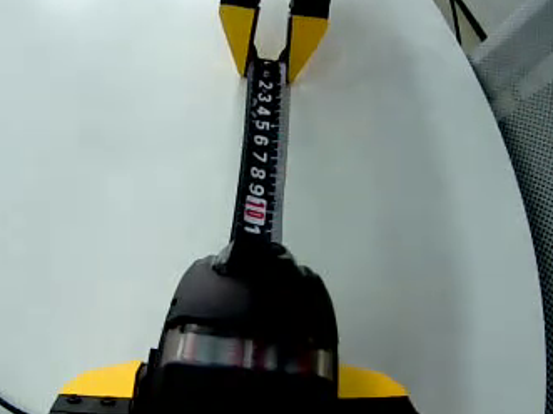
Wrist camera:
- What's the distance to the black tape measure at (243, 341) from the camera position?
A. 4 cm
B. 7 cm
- B
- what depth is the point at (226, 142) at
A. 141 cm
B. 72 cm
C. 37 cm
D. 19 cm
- D
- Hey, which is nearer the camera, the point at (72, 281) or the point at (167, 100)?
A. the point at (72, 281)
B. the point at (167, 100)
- A
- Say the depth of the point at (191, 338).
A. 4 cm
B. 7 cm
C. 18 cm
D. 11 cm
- B
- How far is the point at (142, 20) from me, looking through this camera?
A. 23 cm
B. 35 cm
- A
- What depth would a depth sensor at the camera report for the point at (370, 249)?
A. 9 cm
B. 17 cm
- B
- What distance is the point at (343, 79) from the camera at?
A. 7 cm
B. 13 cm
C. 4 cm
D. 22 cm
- D
